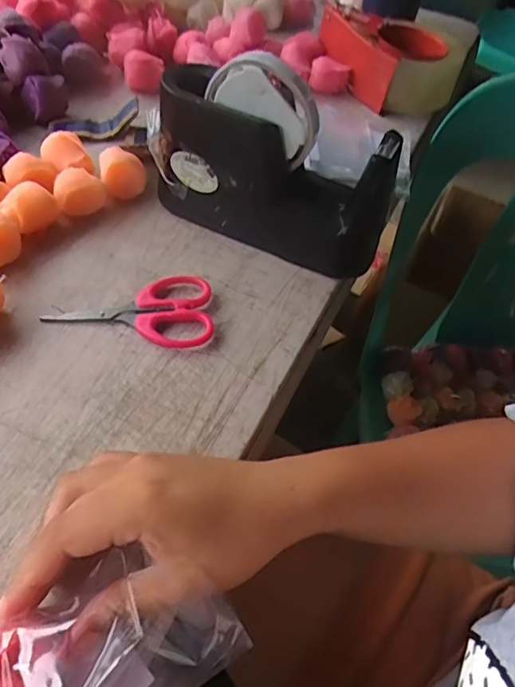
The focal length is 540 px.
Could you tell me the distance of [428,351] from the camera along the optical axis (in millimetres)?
772

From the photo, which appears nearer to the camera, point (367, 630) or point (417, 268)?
point (367, 630)

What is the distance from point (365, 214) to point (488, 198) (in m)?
0.975

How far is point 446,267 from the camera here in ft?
4.573

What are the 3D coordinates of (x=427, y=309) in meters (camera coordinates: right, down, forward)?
(0.392, -0.078, 1.232)

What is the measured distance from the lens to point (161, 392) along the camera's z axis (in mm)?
341

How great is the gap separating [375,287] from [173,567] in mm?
996

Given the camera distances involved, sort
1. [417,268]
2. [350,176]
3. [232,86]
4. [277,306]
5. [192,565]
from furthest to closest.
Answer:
[417,268]
[350,176]
[277,306]
[232,86]
[192,565]

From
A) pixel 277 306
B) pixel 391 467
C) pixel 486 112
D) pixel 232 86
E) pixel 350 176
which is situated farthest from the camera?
pixel 486 112

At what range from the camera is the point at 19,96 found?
1.628ft

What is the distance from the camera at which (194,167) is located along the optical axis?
0.396 meters

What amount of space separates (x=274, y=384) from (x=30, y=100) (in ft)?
1.192

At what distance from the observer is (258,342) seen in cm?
37.3

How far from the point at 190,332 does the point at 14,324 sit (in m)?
0.118

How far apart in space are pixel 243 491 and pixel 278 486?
0.069 feet

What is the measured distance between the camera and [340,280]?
416 millimetres

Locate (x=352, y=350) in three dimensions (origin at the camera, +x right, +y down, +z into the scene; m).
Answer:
(0.216, 0.015, 1.215)

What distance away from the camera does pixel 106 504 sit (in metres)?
0.233

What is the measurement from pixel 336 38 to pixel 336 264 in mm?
311

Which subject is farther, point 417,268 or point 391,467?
point 417,268

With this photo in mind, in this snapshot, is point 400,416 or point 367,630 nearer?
point 367,630

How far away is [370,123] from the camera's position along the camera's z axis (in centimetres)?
53.7

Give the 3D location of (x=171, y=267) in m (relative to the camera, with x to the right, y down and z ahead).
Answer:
(-0.065, -0.057, 0.404)
